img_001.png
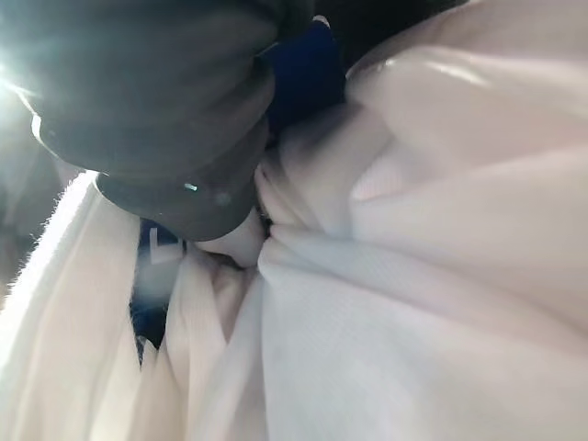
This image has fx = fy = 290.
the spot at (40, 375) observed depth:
0.056 m.
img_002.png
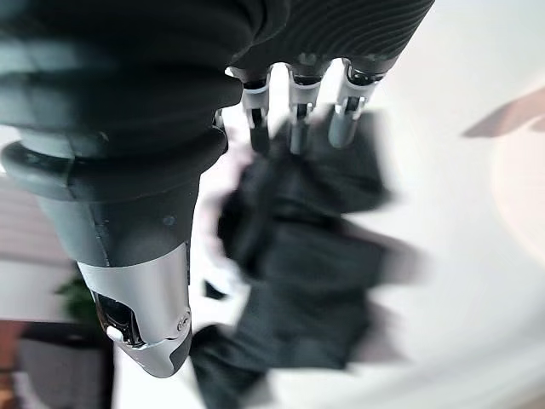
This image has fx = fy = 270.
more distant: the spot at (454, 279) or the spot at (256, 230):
The spot at (256, 230).
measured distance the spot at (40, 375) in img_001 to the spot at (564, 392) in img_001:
0.088 m.
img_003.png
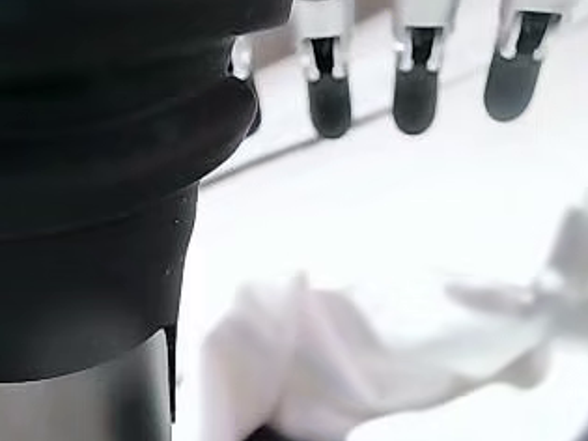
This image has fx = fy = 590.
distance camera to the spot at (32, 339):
0.061 m.
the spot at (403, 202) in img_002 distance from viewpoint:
0.236 m.
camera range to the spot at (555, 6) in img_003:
0.135 m.
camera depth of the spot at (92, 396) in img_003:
0.067 m.
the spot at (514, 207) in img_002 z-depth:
0.199 m.
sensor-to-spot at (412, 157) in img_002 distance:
0.235 m.
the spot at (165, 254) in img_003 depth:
0.066 m.
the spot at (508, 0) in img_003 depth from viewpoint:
0.143 m.
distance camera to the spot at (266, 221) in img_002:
0.280 m.
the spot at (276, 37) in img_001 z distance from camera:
0.060 m.
